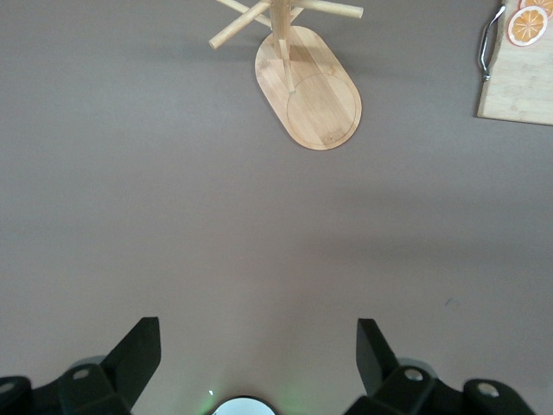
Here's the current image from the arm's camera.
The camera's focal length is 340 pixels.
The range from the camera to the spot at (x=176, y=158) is 61.3 cm.
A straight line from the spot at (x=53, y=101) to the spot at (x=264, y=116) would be 38.2 cm long.
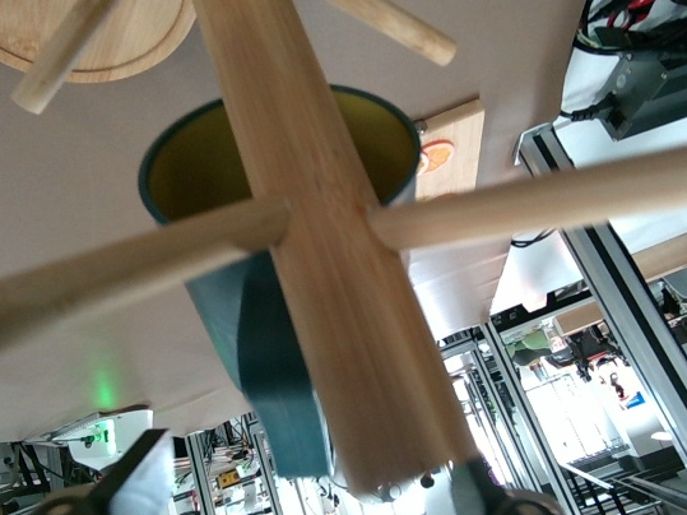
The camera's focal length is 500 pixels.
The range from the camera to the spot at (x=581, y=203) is 7.5 cm.
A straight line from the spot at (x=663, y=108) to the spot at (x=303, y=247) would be 63.2 cm long.
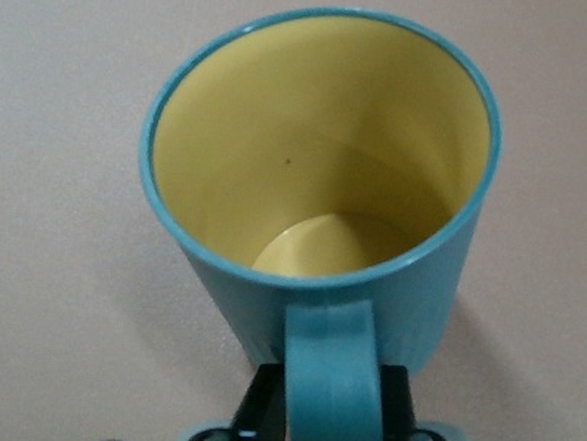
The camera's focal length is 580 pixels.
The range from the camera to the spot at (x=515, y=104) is 25.2 cm.
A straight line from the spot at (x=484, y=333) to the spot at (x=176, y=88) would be 13.1 cm long.
